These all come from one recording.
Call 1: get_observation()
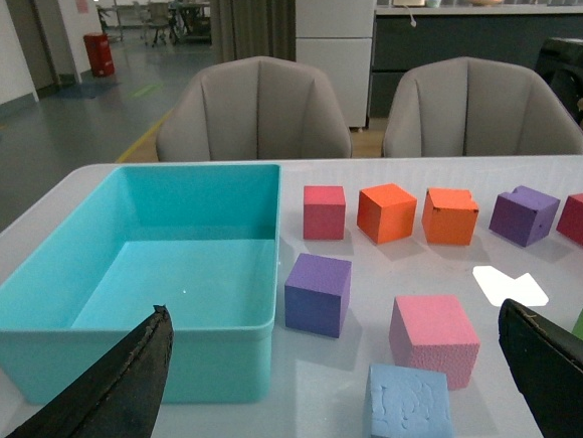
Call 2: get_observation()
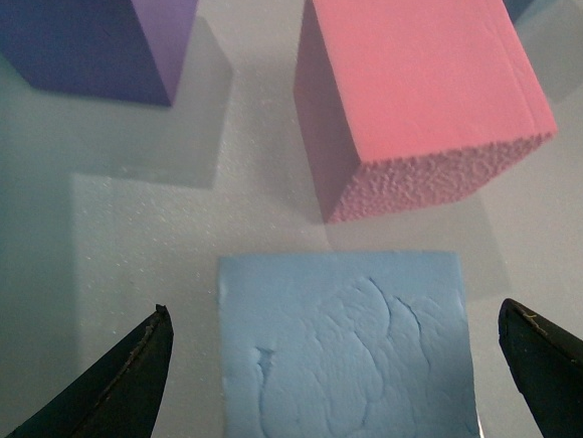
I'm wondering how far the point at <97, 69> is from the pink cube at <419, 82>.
approx 11.7cm
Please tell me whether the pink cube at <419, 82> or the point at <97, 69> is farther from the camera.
Farther: the point at <97, 69>
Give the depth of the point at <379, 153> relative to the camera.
Its depth is about 10.6cm.
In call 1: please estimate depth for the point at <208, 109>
Close to 102.6cm.
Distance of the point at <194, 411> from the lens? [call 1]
The camera is 35.4cm from the point at <194, 411>.
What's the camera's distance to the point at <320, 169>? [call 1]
82.9cm from the camera.
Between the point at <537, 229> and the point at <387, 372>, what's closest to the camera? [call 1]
The point at <387, 372>, by the look of it.
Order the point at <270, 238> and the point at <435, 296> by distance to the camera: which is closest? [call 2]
The point at <435, 296> is closest.
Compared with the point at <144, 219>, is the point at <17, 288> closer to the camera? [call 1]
yes
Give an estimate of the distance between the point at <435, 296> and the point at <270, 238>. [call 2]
I'd say 7.9cm.
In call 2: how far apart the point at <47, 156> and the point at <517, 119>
Looks like 17.2cm.
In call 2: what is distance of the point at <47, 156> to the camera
About 16.4cm.
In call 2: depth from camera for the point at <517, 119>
11.2cm, roughly.
